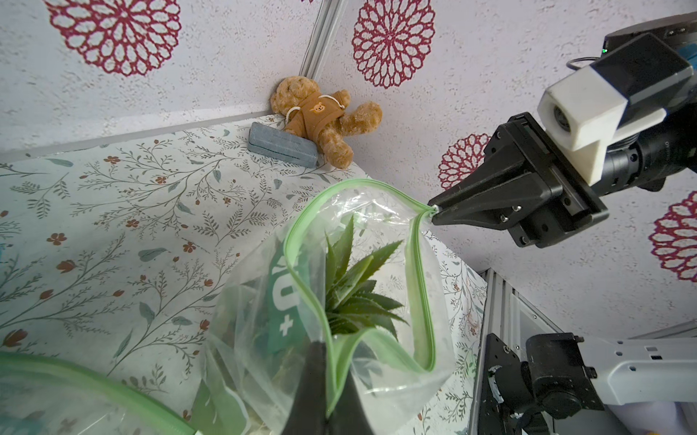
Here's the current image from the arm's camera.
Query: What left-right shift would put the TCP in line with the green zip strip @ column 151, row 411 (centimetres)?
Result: 17.4 centimetres left
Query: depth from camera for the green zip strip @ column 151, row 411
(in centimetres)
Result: approx. 23.6 centimetres
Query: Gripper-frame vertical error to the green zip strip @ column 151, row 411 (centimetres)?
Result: 17.8 centimetres down
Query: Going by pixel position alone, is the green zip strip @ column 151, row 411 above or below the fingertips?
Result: below
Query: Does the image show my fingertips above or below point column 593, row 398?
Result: above
